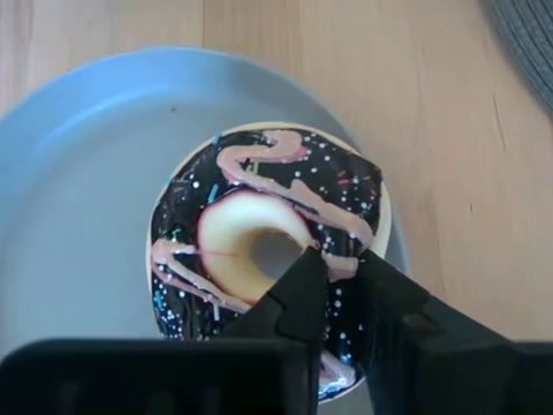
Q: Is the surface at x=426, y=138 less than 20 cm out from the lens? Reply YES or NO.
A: YES.
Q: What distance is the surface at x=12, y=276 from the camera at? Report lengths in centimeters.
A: The surface at x=12, y=276 sits about 17.2 cm away.
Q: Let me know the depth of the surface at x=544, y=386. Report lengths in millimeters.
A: It's about 33 mm away.
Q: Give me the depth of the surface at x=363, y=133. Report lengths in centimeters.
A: 14.9 cm or so.
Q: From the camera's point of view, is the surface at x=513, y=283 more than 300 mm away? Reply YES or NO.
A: NO.
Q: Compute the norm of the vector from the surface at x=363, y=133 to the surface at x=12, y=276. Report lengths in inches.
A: They're about 6.5 in apart.
